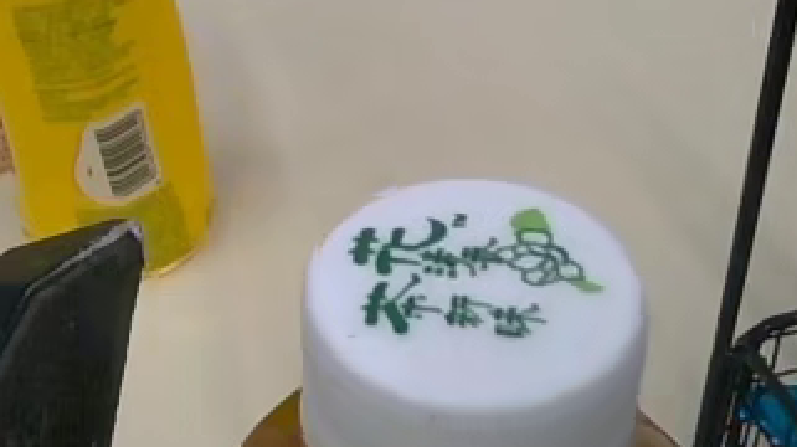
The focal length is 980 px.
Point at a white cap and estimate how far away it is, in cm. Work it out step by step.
Position in the image: (472, 306)
Opposite edges: (305, 360), (642, 369)
Size in pixels = √((642 − 305)² + (369 − 360)²) = 337 px
True size ≈ 2.5 cm
Distance from the camera = focal length × true size ÷ size in pixels = 980 × 2.5 ÷ 337 = 7.3 cm
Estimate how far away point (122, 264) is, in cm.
9.3
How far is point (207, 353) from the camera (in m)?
0.281
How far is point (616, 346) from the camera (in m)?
0.071
